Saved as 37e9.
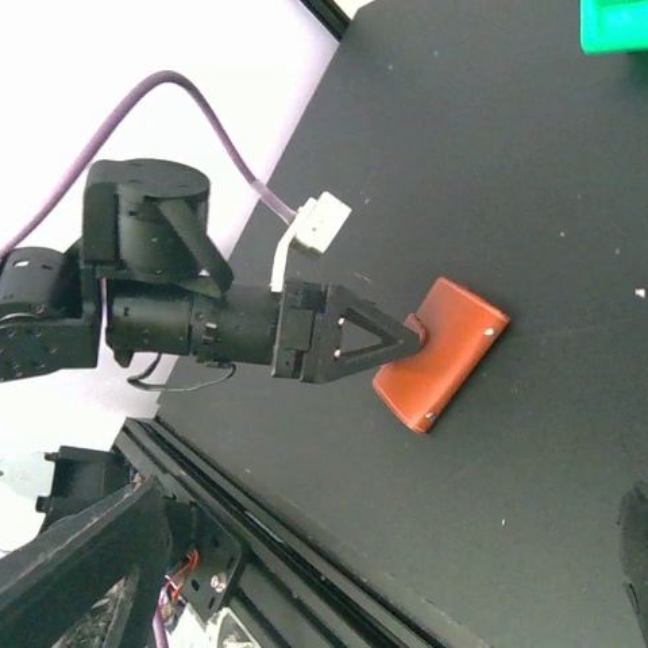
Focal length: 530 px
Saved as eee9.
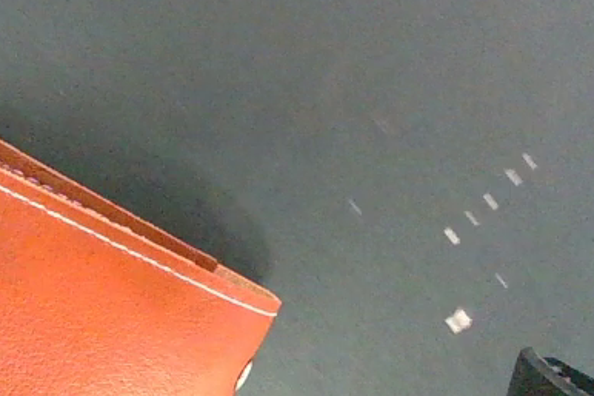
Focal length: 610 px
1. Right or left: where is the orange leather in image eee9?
Left
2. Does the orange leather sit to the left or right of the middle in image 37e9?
Right
